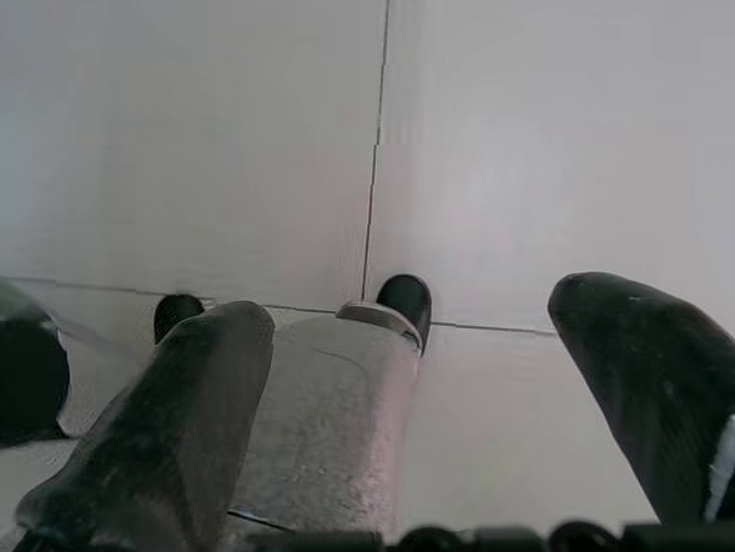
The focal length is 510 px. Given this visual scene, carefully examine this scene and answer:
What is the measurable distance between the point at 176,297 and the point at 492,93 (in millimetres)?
460

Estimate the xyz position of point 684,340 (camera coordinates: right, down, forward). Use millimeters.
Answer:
(45, 9, 70)

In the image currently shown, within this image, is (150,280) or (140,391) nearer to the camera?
(140,391)

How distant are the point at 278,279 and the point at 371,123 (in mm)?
224

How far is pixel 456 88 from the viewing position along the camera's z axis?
1.999ft

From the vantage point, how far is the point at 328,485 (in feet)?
0.411

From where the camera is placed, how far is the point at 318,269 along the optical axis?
0.628m

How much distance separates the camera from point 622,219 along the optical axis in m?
0.586

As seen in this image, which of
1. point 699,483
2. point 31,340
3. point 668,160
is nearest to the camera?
point 699,483

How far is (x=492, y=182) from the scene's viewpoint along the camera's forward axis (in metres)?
0.607

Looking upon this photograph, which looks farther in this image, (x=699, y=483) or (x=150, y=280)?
(x=150, y=280)

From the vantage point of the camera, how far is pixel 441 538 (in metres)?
0.053

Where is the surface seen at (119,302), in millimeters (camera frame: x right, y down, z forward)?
(-321, 35, 657)

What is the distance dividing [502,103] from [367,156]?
0.174 m

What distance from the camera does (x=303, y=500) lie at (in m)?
0.120

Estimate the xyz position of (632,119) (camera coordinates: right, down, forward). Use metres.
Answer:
(0.313, -0.185, 0.590)

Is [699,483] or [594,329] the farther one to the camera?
[594,329]

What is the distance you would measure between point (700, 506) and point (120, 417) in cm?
7.5

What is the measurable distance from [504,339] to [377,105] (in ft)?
1.063

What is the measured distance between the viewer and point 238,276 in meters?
0.641

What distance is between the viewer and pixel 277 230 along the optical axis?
0.637 metres

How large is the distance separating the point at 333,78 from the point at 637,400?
61.5 cm

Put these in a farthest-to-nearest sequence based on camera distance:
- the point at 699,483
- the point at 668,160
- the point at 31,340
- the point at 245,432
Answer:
1. the point at 668,160
2. the point at 31,340
3. the point at 245,432
4. the point at 699,483
